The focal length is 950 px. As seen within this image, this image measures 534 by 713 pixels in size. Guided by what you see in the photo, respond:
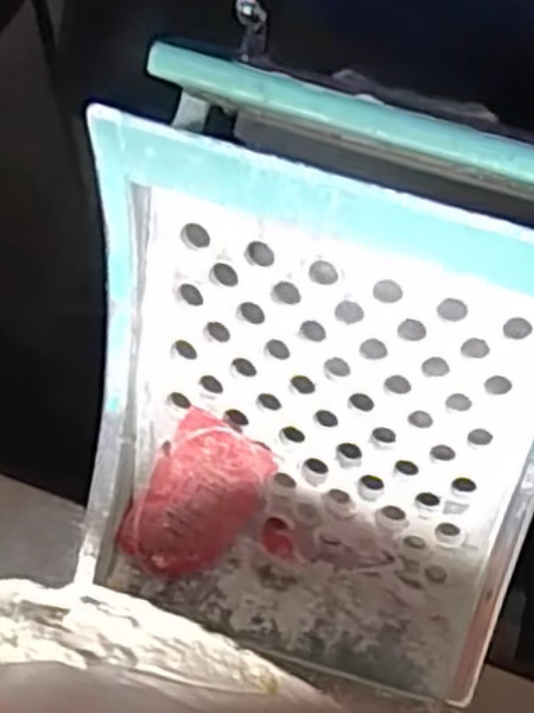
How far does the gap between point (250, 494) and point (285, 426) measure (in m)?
0.02

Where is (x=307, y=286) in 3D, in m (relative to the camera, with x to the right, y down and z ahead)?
(0.006, -0.010, 0.145)

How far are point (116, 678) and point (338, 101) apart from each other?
8.6 centimetres

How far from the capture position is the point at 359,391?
15.2cm

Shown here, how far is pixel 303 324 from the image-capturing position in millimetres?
149

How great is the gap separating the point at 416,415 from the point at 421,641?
0.04 m

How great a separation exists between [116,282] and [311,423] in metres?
0.04

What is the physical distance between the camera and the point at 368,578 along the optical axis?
16.6 cm

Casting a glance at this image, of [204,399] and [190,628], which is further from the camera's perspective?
[204,399]

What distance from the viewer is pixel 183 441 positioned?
16.5 centimetres

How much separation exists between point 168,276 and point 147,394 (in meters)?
0.02

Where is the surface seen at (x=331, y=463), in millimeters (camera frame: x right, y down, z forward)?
(11, 18, 159)

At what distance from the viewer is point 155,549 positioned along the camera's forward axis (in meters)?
0.17

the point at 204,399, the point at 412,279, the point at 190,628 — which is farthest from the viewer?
the point at 204,399

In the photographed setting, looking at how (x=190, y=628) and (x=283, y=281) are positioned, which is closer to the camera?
(x=190, y=628)

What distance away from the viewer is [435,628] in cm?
16.4

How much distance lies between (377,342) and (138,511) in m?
0.06

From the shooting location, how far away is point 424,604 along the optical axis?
16.4 centimetres

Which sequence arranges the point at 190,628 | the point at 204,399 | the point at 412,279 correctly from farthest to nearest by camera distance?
the point at 204,399 → the point at 412,279 → the point at 190,628

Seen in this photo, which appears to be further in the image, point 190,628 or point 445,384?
point 445,384

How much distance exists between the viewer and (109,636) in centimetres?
10.4

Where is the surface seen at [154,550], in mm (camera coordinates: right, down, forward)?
(-21, 35, 172)

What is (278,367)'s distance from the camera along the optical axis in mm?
154
